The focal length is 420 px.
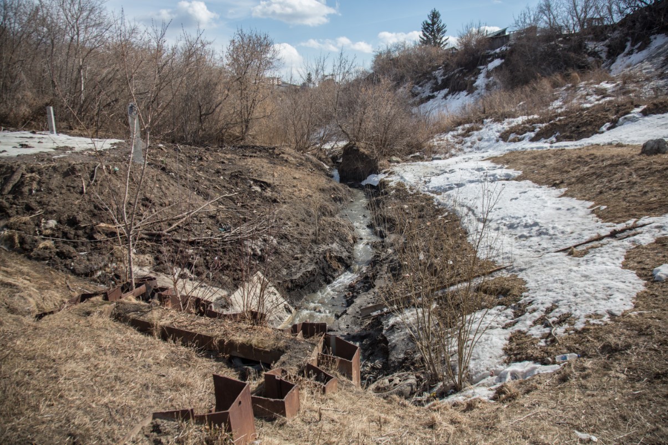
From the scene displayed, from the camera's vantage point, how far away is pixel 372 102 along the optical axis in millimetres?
14492

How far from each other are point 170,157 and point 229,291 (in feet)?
13.5

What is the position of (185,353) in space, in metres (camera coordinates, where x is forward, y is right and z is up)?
(3.21, -1.14, -1.01)

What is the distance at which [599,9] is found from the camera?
75.9ft

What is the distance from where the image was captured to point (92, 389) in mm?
2352

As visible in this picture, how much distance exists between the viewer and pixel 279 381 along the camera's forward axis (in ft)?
8.77

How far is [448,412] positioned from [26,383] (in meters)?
2.56

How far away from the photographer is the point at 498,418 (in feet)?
8.63

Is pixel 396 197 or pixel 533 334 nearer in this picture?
pixel 533 334

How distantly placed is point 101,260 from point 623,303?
18.2ft

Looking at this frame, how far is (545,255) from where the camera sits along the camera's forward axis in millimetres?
5379

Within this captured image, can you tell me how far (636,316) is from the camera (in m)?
3.42

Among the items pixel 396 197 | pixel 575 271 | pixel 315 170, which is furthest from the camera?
pixel 315 170

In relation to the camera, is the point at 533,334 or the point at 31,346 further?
the point at 533,334

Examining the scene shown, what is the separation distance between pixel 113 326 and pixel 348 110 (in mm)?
13368

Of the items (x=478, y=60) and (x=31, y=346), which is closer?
(x=31, y=346)

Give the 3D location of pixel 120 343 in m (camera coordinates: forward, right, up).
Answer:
(3.03, -1.55, -0.88)

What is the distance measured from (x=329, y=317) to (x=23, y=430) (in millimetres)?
4280

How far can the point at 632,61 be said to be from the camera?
18.4 m

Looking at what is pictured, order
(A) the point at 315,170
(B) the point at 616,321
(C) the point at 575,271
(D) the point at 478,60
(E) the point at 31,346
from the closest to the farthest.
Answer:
(E) the point at 31,346, (B) the point at 616,321, (C) the point at 575,271, (A) the point at 315,170, (D) the point at 478,60

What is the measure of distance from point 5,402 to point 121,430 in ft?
1.97

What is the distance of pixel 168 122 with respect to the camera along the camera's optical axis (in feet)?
42.2

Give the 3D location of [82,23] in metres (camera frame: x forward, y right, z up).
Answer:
(10.59, -6.40, 5.06)
